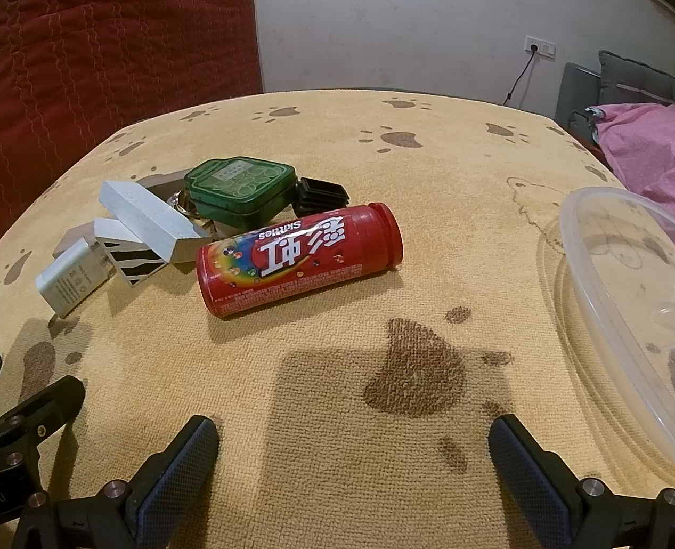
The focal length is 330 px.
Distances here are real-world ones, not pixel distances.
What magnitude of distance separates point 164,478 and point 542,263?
0.20 m

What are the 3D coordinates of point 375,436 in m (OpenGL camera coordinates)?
(0.013, -0.056, -0.103)

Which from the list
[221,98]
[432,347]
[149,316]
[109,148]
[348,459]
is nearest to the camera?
[348,459]

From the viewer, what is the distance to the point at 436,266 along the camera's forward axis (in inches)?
6.44

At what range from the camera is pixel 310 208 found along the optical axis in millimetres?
177

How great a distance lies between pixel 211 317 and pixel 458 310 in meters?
0.12

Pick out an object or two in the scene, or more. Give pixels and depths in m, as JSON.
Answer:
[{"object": "worktop", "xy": [354, 508], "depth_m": 0.085}]

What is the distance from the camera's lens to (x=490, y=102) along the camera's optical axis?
1.42 metres

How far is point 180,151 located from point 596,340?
1.288 feet

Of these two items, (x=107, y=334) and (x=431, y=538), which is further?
(x=107, y=334)

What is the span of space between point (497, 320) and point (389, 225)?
66 millimetres

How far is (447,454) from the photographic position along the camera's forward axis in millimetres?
96

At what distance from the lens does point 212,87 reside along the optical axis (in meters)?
0.95

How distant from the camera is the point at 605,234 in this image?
190 mm

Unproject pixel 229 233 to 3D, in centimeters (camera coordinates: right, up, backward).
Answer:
(-6.0, 2.4, -17.7)

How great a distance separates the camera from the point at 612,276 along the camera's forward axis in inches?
6.21

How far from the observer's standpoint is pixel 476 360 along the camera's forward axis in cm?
12.3

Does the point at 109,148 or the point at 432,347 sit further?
the point at 109,148
